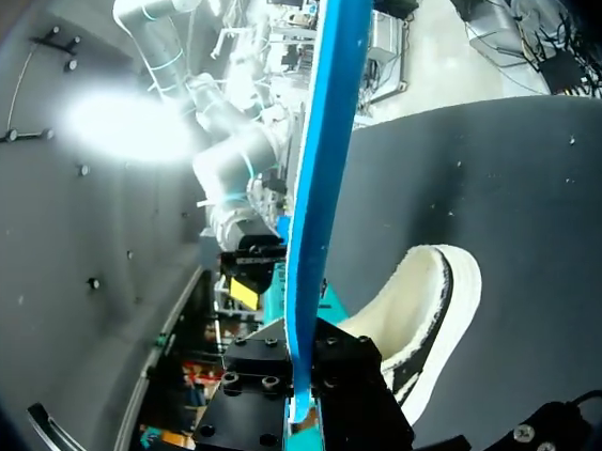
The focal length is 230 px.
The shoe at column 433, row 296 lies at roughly 14.3 cm from the camera.
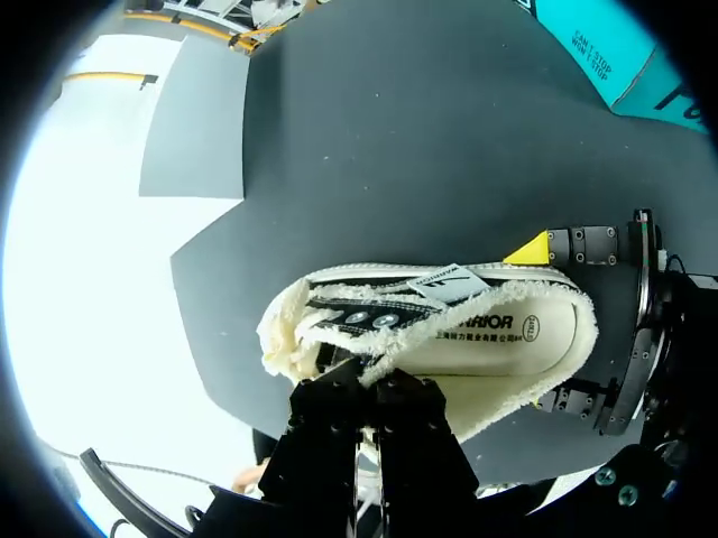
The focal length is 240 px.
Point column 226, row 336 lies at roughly 32.9 cm from the camera.
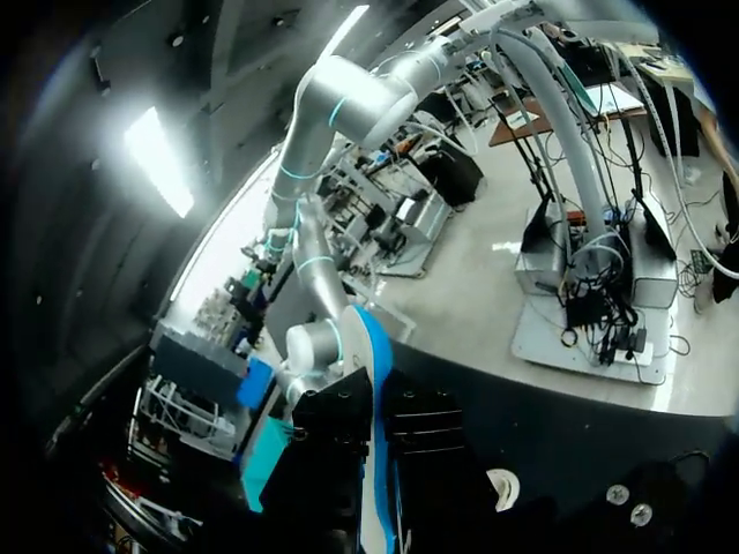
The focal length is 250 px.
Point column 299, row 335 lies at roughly 46.1 cm from the camera.
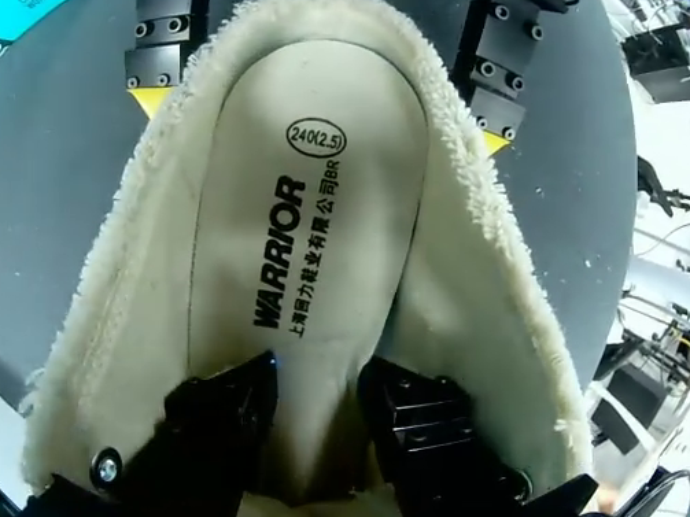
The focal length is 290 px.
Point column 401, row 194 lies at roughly 8.3 cm from the camera.
